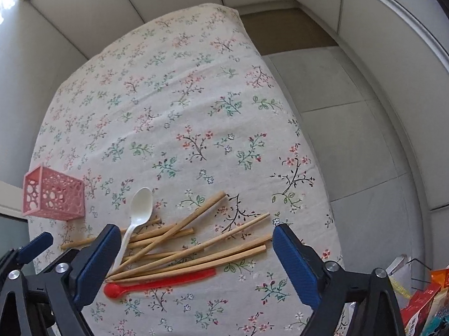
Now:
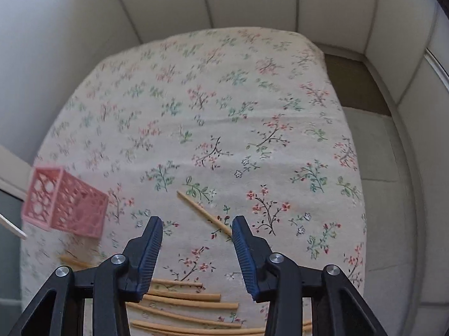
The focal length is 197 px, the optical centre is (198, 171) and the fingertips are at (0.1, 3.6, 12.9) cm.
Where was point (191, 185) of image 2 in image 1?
[136, 147]
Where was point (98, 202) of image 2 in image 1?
[76, 188]
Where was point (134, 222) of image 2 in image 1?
[104, 191]
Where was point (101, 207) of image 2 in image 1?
[79, 191]
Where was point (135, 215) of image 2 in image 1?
[104, 186]
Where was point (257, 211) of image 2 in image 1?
[187, 146]
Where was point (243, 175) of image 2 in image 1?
[171, 125]
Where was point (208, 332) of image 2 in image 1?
[179, 265]
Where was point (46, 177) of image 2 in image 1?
[34, 181]
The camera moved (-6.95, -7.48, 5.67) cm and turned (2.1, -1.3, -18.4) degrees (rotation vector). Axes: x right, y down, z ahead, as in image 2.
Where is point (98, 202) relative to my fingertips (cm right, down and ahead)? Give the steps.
In image 1: (76, 188)
Lens distortion: too large to triangulate
Depth: about 25.3 cm
Right of the camera: about -14.3 cm
Down from the camera: about 4.5 cm
From the fingertips = (right, down, depth) - fingertips = (-14.3, 4.5, 25.3) - (0.1, 3.6, 12.9) = (-14.4, 0.9, 12.4) cm
Would the fingertips close on that exact spot? no
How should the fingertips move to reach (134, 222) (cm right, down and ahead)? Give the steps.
In image 1: (104, 191)
Lens distortion: too large to triangulate
Depth: about 25.1 cm
Right of the camera: about -8.6 cm
Down from the camera: about 6.9 cm
From the fingertips = (right, down, depth) - fingertips = (-8.6, 6.9, 25.1) - (0.1, 3.6, 12.9) = (-8.7, 3.3, 12.2) cm
Would the fingertips close on that exact spot? no
